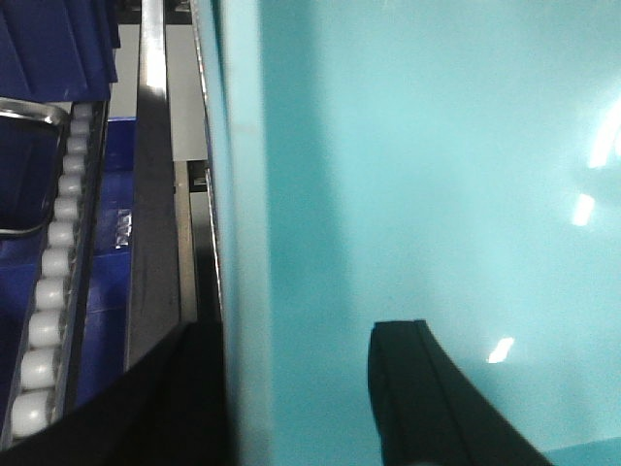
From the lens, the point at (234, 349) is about 0.094 meters away.
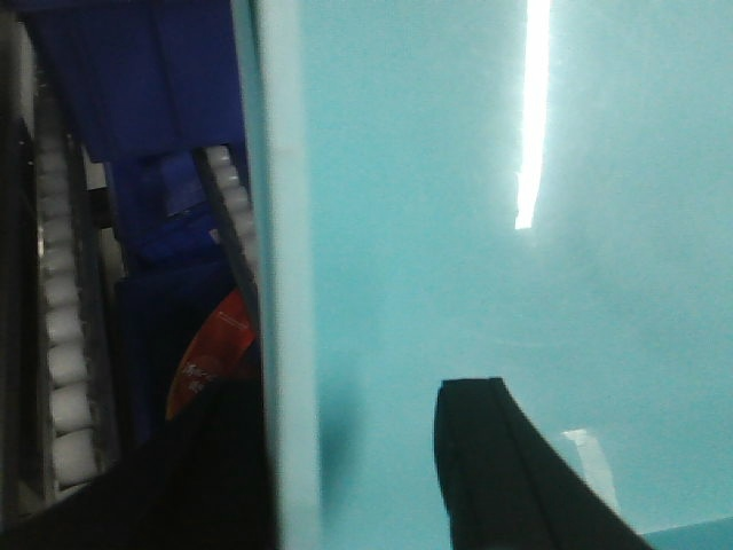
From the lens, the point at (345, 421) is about 0.172 meters away.
